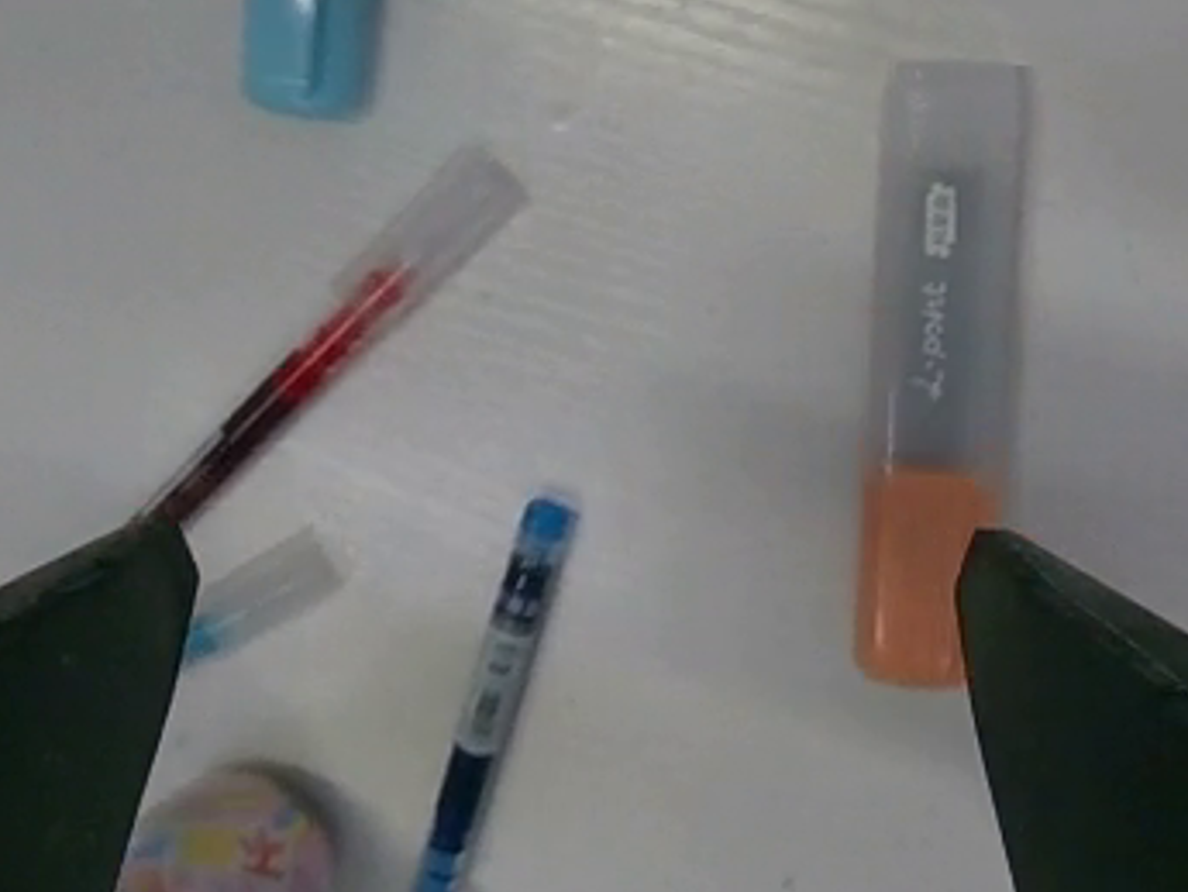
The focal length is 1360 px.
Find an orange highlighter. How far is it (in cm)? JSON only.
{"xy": [959, 118], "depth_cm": 24.3}
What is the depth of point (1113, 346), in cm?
24.5
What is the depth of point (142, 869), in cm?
27.6
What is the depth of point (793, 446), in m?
0.27
